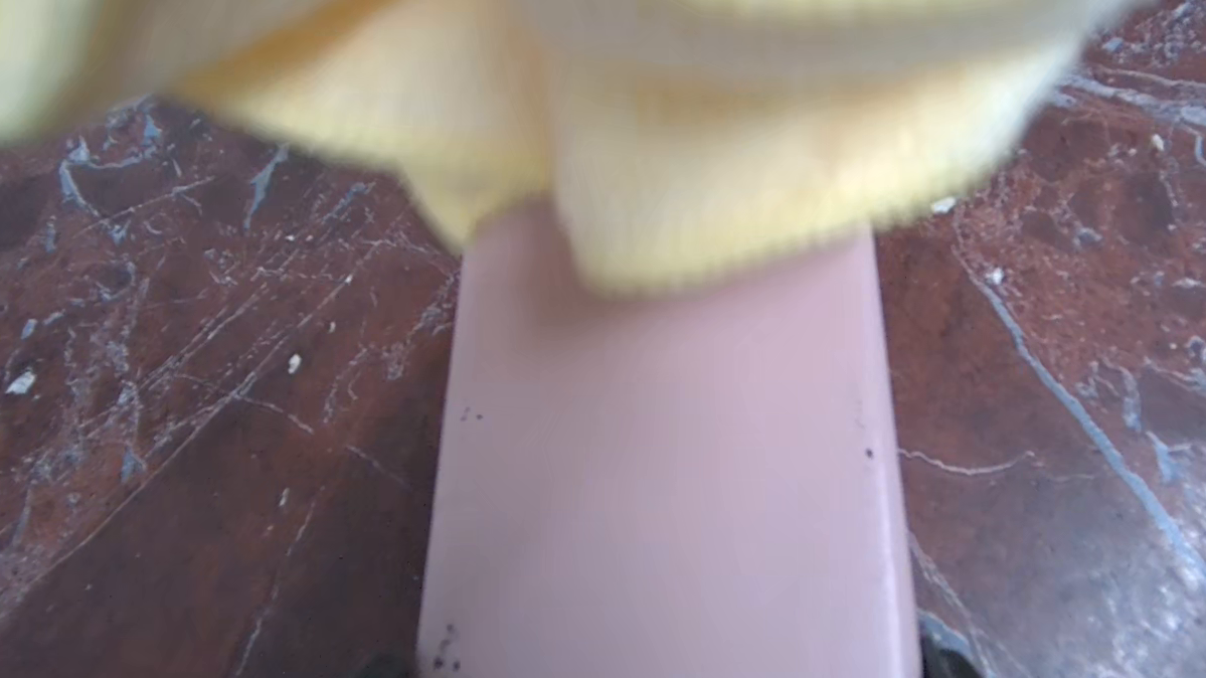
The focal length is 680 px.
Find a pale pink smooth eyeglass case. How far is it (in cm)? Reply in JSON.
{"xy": [666, 542], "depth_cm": 8.8}
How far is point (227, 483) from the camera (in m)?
0.138
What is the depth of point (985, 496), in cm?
11.9
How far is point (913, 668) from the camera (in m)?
0.082
